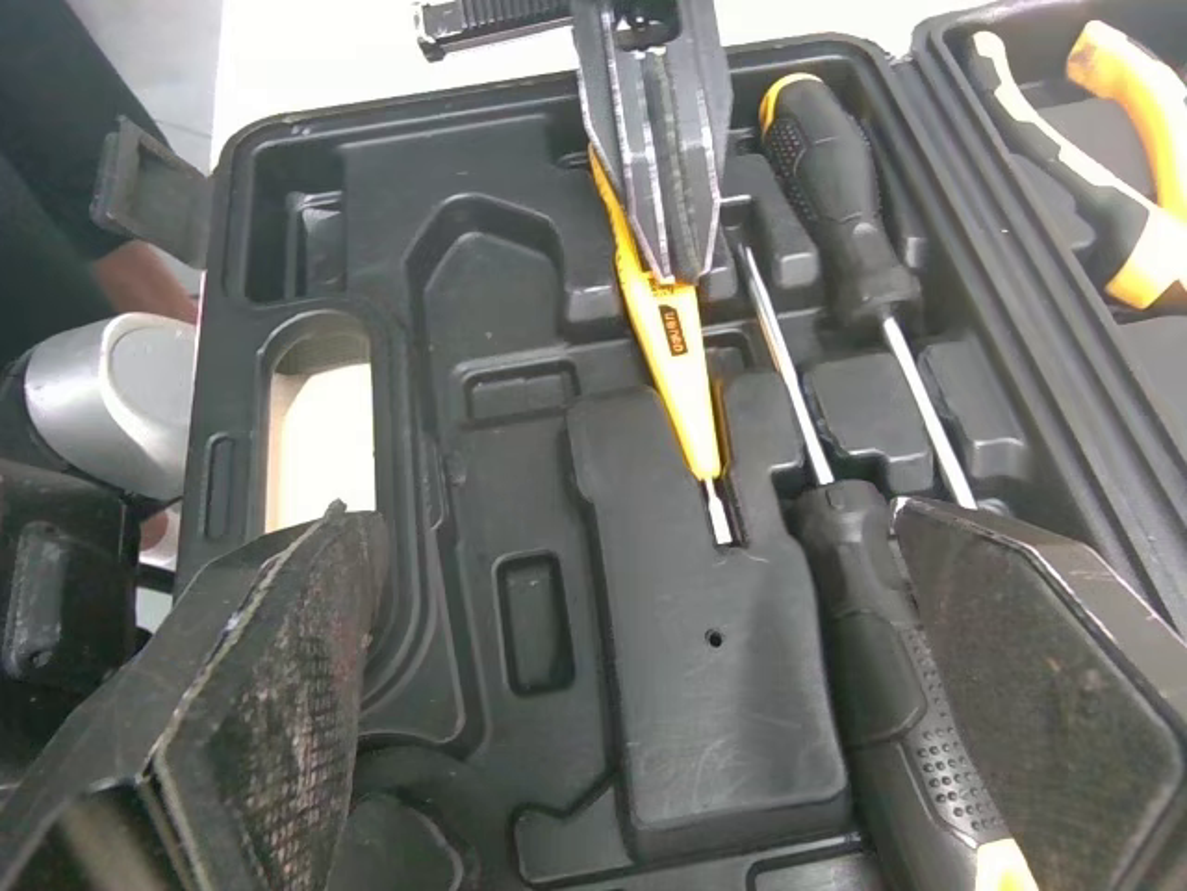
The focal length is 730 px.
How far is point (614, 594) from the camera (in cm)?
14.4
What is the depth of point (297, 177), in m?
0.207
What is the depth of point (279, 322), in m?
0.171
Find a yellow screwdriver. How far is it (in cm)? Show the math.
Location: (677, 362)
Edges: (645, 352), (699, 334)
Size in pixels = sqrt((699 - 645)^2 + (352 - 334)^2) = 57 px
Physical size: about 1.3 cm
Depth = focal length * physical size / size in pixels = 730 * 1.3 / 57 = 16.6 cm
